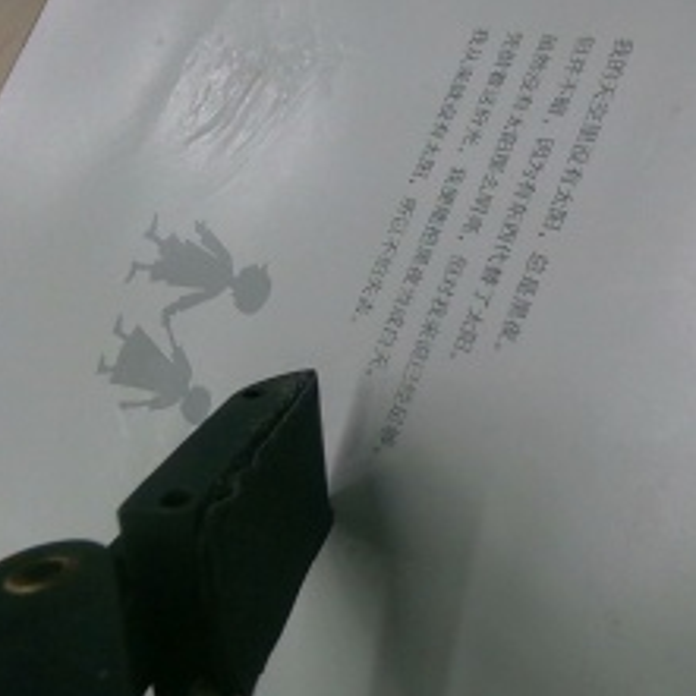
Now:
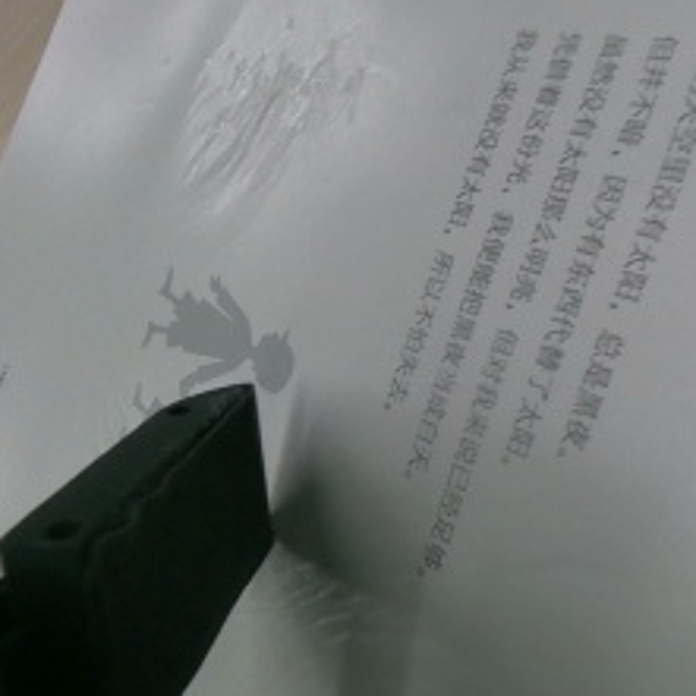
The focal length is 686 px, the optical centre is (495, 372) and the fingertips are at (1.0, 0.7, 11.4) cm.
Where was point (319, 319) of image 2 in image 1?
[297, 252]
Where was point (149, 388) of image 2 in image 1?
[131, 317]
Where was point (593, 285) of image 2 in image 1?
[526, 219]
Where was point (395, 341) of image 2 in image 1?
[363, 268]
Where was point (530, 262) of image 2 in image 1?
[478, 204]
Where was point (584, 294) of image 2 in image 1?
[519, 226]
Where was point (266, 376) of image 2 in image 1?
[244, 300]
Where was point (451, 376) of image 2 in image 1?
[411, 292]
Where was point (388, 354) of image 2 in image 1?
[357, 278]
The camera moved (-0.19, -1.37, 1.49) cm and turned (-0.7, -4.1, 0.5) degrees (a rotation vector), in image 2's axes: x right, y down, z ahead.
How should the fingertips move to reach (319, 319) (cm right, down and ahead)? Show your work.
Same point in image 1: (297, 252)
Lens distortion: small
With the camera's turn undone = (297, 252) rotated by (0.7, 4.1, -0.5) degrees = (348, 247)
Shift in y = 247 − 319 = -72 px
Pixels from centre = 247 − 372 = -125 px
Depth = (focal length × move down − pixels from centre × move ahead) ÷ shift = (686 × (-1.37) − (-125) × 1.49) ÷ (-72) = (-939.82 − (-186.25)) ÷ (-72) = -753.57 ÷ (-72) = 10.5 cm
Right of the camera = (x − centre x) × depth ÷ focal length = (319 − 495) × 10.5 ÷ 686 = -2.7 cm
Down from the camera = (y − centre y) × depth ÷ focal length = (319 − 372) × 10.5 ÷ 686 = -0.8 cm
Offset = (right, down, depth) − fingertips = (-2.7, -0.8, 10.5) − (1.0, 0.7, 11.4) = (-3.7, -1.5, -0.9) cm
Between the fingers? maybe
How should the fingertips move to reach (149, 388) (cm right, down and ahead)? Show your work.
Same point in image 1: (131, 317)
Lens distortion: small
With the camera's turn undone = (131, 317) rotated by (0.7, 4.1, -0.5) degrees = (191, 313)
Shift in y = 313 − 388 = -75 px
Pixels from centre = 313 − 372 = -59 px
Depth = (focal length × move down − pixels from centre × move ahead) ÷ shift = (686 × (-1.37) − (-59) × 1.49) ÷ (-75) = (-939.82 − (-87.91)) ÷ (-75) = -851.91 ÷ (-75) = 11.4 cm
Right of the camera = (x − centre x) × depth ÷ focal length = (149 − 495) × 11.4 ÷ 686 = -5.7 cm
Down from the camera = (y − centre y) × depth ÷ focal length = (388 − 372) × 11.4 ÷ 686 = 0.3 cm
Offset = (right, down, depth) − fingertips = (-5.7, 0.3, 11.4) − (1.0, 0.7, 11.4) = (-6.7, -0.4, 0.0) cm
Between the fingers? no
